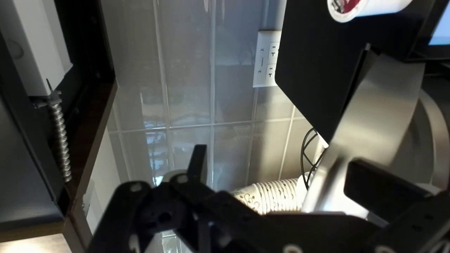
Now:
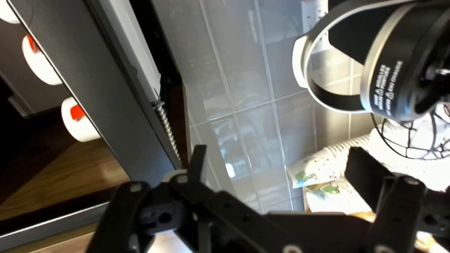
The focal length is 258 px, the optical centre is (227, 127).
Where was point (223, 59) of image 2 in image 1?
[168, 68]
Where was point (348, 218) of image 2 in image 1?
on the gripper
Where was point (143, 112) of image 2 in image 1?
[5, 107]
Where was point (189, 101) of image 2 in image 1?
[119, 103]
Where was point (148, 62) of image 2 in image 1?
[53, 45]
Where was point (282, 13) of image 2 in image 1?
[238, 38]
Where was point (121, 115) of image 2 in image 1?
out of view
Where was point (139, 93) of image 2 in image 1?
[5, 81]
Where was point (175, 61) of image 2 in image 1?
[111, 55]
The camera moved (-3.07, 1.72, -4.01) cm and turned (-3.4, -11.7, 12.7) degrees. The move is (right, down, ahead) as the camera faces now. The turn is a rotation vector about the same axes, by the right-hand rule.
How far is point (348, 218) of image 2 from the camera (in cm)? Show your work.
Same point in image 1: it moves with the camera, so can't triangulate
Depth ≈ 9.4 cm
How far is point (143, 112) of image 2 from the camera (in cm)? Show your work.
Same point in image 1: (5, 107)
Lens distortion: small
Without the rotation = (5, 107) rotated by (3.4, 11.7, -12.7) degrees = (83, 133)
Shift in x = 83 − 143 = -60 px
Pixels from centre = 83 − 227 = -144 px
Depth = (focal length × move right − pixels from centre × move ahead) / shift = (258 × (-3.07) − (-144) × (-4.01)) / (-60) = (-792.06 − 577.44) / (-60) = -1369.5 / (-60) = 22.8 cm
